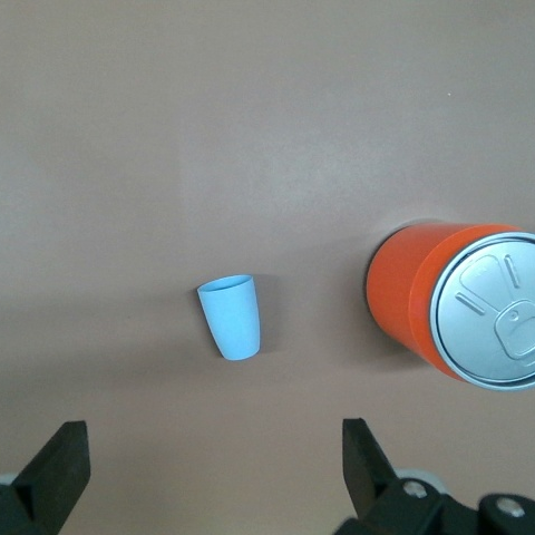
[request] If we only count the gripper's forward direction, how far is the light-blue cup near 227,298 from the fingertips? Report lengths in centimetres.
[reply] 40.3 cm.
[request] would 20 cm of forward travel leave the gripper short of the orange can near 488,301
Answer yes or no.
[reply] Yes.
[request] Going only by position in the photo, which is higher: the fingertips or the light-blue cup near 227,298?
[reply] The light-blue cup near 227,298.
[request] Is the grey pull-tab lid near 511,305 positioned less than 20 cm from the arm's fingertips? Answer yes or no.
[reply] No.
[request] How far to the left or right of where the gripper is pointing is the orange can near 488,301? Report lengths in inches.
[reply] Right by 10.3 in.
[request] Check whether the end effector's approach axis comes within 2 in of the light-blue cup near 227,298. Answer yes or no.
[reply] Yes.
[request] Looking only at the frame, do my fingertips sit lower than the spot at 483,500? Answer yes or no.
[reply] No.
